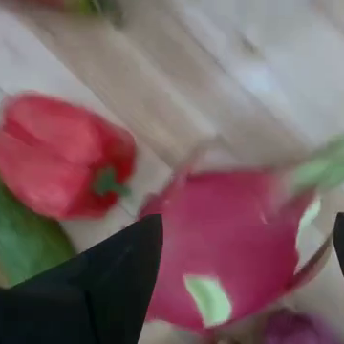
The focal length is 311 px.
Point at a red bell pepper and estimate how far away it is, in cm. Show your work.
Pixel: (54, 157)
Edge pixels: (32, 209), (84, 107)
Size in the image = √((84 - 32)² + (209 - 107)²) = 114 px
Actual size ≈ 6.7 cm
Depth = focal length · actual size / size in the image = 311 · 6.7 / 114 = 18.3 cm
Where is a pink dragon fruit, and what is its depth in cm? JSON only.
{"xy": [231, 243], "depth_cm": 15.1}
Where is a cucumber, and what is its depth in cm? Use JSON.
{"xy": [7, 225], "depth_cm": 19.7}
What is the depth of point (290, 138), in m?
0.230
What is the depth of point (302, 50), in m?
0.227
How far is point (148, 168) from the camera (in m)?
0.229
